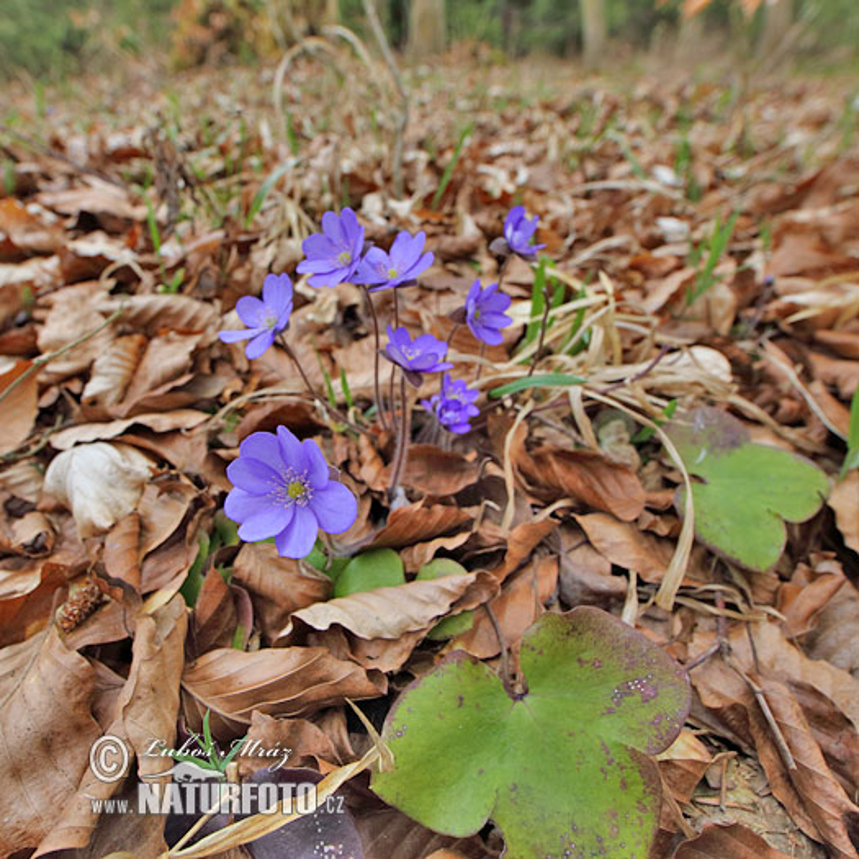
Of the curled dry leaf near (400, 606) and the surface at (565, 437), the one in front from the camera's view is the curled dry leaf near (400, 606).
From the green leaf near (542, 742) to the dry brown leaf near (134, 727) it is nine centimetres.
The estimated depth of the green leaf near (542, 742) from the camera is sixteen centimetres.
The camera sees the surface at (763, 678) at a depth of nineteen centimetres.
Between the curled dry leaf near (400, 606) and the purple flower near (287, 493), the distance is four centimetres.
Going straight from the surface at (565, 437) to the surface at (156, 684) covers fourteen centimetres.
